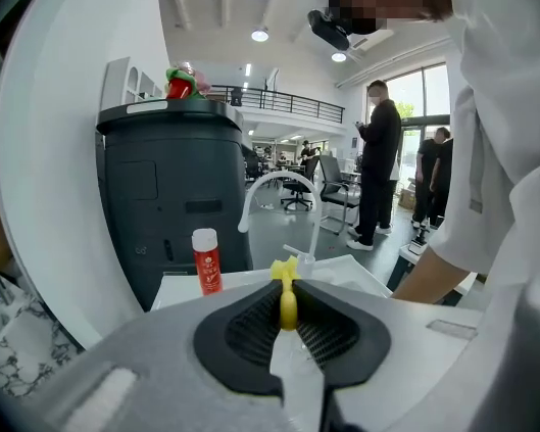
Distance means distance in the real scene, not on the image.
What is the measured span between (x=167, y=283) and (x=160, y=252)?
126mm

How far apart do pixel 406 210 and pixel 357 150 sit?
3.110m

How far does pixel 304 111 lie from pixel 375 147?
5143 mm

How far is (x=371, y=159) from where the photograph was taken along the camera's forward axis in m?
1.156

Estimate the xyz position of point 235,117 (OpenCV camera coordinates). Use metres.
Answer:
(-0.116, -0.311, 0.434)

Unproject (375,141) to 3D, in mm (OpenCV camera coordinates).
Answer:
(900, -637, 1061)

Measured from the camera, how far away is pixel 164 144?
39.1cm

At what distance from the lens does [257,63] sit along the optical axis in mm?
3835

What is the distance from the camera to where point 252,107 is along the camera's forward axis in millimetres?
4589

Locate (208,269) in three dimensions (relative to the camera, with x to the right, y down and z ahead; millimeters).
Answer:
(-151, 132, 363)

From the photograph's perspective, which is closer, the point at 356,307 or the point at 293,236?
the point at 356,307

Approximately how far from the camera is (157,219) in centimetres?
45.9

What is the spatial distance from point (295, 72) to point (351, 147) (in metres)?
3.611

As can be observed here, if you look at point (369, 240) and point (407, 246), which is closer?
point (407, 246)

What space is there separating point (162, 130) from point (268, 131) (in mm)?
5960

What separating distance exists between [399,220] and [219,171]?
10.928ft

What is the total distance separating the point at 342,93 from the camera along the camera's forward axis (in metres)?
4.813

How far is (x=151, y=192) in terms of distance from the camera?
42.7 cm

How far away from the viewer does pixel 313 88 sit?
458.5cm

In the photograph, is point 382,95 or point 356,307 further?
point 382,95

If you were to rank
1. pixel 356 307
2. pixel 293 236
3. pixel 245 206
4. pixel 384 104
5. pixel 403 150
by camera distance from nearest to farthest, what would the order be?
1. pixel 356 307
2. pixel 245 206
3. pixel 384 104
4. pixel 293 236
5. pixel 403 150

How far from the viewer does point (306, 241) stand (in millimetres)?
1749

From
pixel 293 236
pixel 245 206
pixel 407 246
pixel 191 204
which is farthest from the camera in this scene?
pixel 293 236
